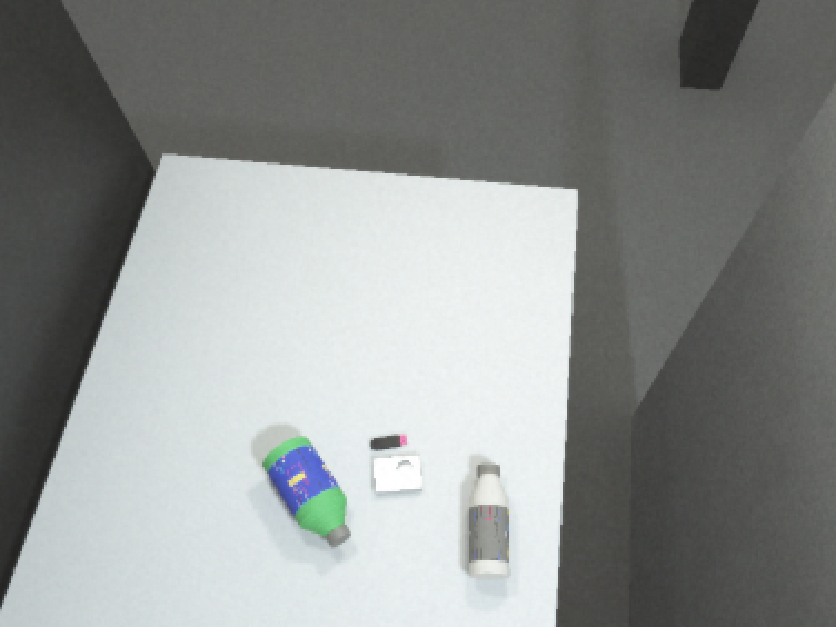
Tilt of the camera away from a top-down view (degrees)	29
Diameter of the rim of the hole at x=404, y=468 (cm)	2
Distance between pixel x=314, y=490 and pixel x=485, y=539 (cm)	22
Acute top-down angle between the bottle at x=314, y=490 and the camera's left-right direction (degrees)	56
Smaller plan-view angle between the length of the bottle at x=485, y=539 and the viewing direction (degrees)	6
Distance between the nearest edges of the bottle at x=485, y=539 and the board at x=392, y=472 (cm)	6
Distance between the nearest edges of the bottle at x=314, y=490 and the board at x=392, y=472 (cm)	4
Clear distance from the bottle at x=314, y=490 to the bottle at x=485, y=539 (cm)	15
